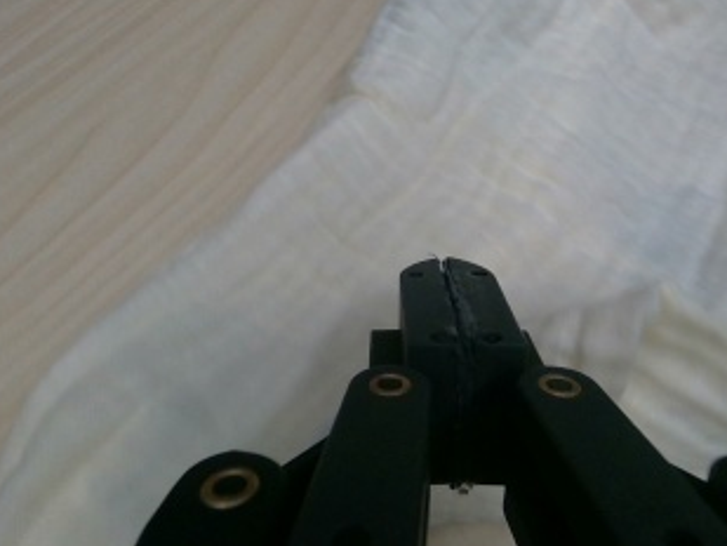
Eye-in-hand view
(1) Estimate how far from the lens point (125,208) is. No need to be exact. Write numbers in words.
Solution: one hundred sixty-two millimetres
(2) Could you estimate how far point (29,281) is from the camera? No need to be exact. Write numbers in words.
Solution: one hundred fifty-three millimetres
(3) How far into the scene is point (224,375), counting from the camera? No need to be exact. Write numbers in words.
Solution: one hundred thirty-eight millimetres
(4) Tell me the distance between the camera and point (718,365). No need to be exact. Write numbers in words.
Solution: one hundred thirty millimetres
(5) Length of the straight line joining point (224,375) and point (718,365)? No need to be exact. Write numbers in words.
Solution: one hundred thirty-two millimetres
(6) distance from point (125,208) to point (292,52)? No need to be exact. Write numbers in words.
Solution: eighty-one millimetres
